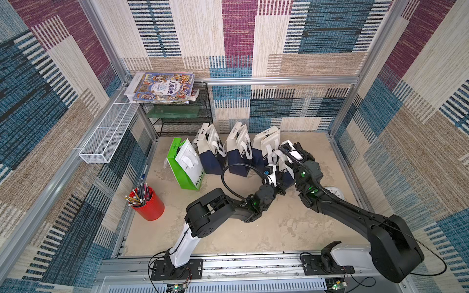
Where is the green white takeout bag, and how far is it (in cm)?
(184, 162), 80.8 cm
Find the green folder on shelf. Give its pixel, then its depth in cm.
(165, 111), 100.0 cm
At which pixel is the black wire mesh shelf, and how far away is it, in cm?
(166, 119), 115.9 cm
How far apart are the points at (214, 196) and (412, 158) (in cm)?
75.6
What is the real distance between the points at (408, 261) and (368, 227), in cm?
10.0
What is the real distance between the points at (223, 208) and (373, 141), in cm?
82.7
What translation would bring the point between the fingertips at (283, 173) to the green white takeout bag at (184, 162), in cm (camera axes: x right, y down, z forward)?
-44.6, -5.7, -6.1
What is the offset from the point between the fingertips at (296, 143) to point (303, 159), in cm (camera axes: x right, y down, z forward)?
0.2, 6.5, -8.2
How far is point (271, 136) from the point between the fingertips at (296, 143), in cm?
11.6
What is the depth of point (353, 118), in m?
1.054
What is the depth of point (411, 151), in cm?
70.5
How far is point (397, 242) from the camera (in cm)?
46.5
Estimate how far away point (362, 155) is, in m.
0.985
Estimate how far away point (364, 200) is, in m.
0.981
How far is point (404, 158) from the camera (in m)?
0.734
